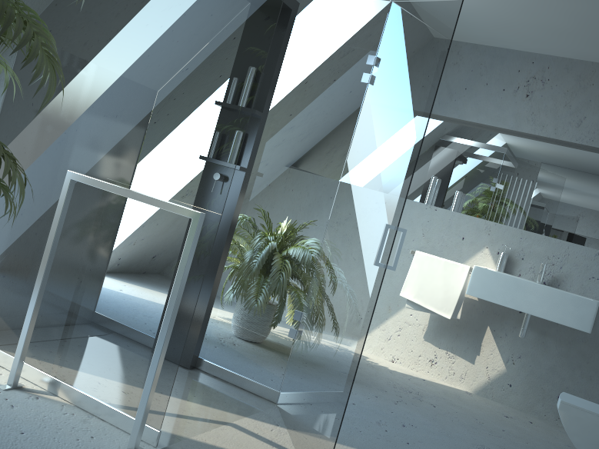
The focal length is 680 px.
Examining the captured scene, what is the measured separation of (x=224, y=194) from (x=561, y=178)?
333 centimetres

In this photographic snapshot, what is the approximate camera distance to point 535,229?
5007 mm

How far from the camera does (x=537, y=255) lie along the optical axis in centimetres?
487

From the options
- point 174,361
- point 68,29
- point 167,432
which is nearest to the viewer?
point 174,361

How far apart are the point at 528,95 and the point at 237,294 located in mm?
2789

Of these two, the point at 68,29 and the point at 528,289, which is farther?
the point at 528,289

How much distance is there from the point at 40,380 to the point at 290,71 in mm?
1897

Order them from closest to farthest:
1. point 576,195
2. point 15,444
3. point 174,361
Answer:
1. point 15,444
2. point 174,361
3. point 576,195

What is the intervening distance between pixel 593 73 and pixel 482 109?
784mm

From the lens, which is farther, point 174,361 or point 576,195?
point 576,195

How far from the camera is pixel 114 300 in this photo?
8.51 ft

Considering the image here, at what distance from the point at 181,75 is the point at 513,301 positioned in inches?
115

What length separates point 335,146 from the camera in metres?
3.37

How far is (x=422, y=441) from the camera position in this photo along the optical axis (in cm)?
347

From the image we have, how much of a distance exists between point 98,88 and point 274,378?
1629 millimetres

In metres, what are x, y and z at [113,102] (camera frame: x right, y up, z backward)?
(-0.74, 0.48, -2.68)

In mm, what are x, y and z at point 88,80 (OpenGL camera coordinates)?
(-862, 588, -2740)

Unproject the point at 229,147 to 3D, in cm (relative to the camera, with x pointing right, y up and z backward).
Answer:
(-25, 28, -245)

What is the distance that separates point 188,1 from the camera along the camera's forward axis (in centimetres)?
257

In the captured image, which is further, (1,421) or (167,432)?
(167,432)

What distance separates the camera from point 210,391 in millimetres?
3278

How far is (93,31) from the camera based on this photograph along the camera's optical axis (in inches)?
108

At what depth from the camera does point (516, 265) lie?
4.93m
